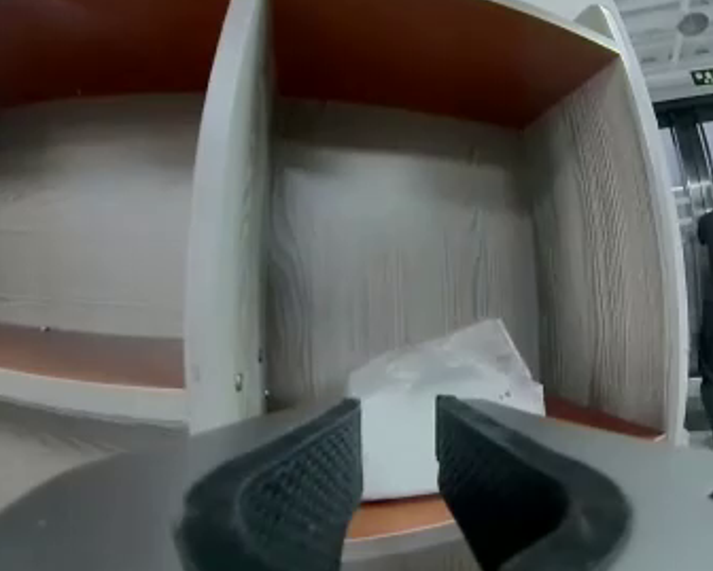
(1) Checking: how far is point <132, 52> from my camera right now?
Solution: Roughly 17.4 centimetres.
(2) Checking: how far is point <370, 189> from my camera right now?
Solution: Roughly 25.3 centimetres.
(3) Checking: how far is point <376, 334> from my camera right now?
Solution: Roughly 25.1 centimetres.
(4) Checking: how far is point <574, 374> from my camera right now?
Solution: Roughly 23.2 centimetres.
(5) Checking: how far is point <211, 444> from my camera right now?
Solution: Roughly 8.2 centimetres.
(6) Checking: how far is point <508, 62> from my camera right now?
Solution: Roughly 18.2 centimetres.
